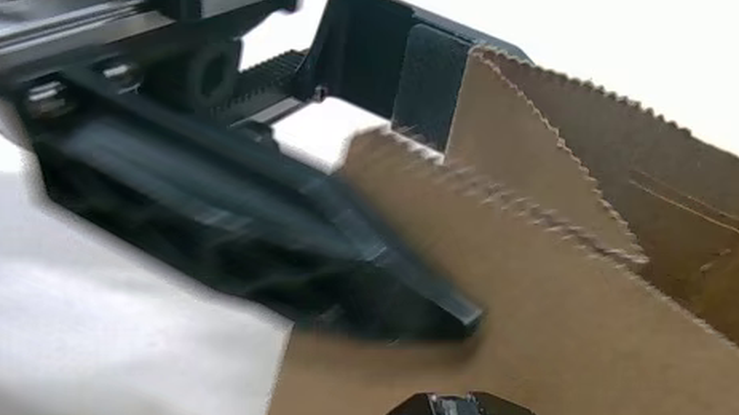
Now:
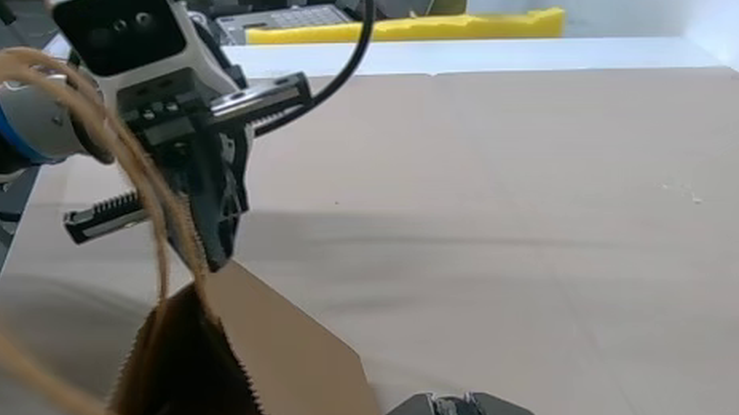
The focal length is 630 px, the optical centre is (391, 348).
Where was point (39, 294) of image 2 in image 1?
out of view
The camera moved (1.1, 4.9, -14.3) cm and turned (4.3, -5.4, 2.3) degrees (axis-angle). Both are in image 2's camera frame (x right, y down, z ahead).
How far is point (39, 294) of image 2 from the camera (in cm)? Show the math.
Same point in image 1: out of view, so can't triangulate
Depth by eye: about 40.2 cm
